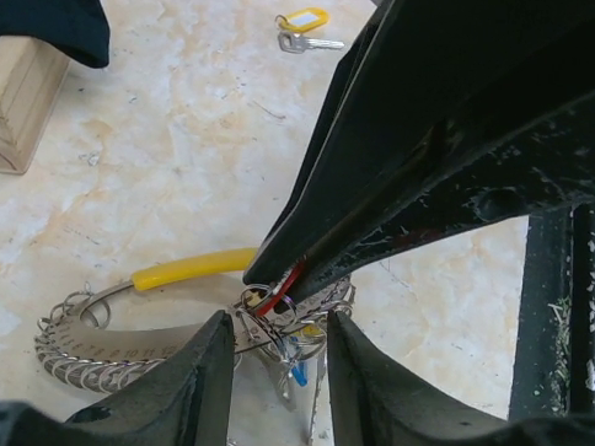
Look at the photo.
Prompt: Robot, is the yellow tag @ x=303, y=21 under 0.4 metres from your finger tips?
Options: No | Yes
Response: Yes

